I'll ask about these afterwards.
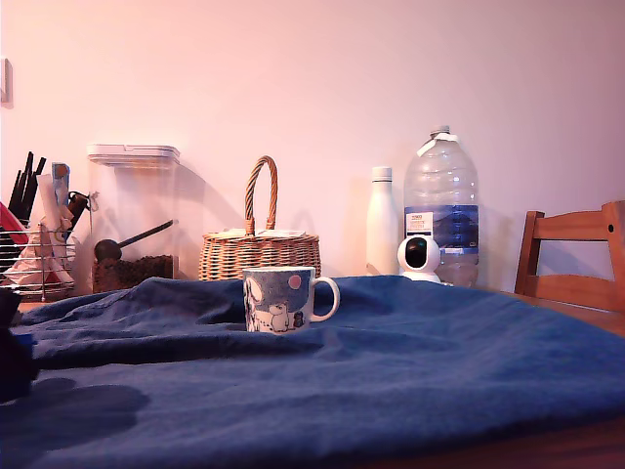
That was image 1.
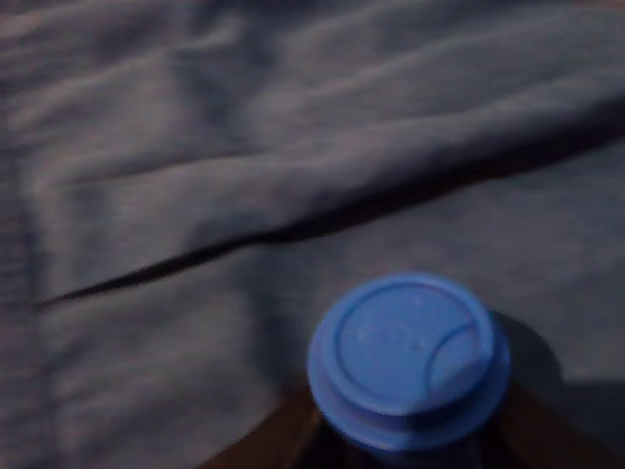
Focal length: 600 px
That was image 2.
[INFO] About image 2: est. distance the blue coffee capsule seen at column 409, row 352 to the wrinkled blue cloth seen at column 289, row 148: 0.087 metres
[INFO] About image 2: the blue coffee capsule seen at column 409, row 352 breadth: 0.032 metres
